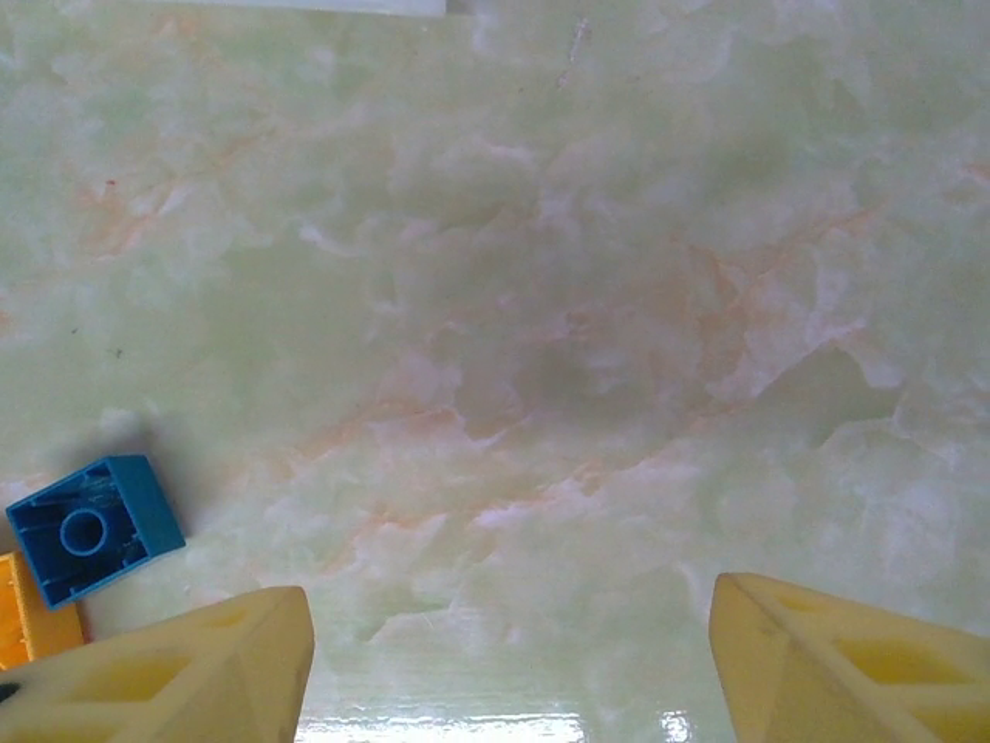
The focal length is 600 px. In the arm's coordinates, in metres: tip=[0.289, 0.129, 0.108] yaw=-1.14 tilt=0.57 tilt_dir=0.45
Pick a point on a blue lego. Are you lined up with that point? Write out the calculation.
Blue lego: pixel (95, 531)
Going straight down, the gripper lands at: (513, 530)
Gap right in the picture ≈ -0.122 m
Gap up in the picture ≈ 0.004 m
Picture right, in the arm's axes = (cos(yaw), sin(yaw)) = (cos(-1.14), sin(-1.14)) = (0.418, -0.909)
Picture up, in the arm's axes = (-sin(yaw), cos(yaw)) = (0.909, 0.418)
Move = gap right · picture right + gap up · picture up = -0.122 · (0.418, -0.909) + 0.004 · (0.909, 0.418) = (-0.047, 0.113) m
New position = tip + move = (0.289, 0.129) + (-0.047, 0.113) = (0.242, 0.242) m
Distance to move = √((-0.047)² + 0.113²) = 0.122 m
Lined up (within 0.02 m)? 0.122 ≥ 0.02, so no
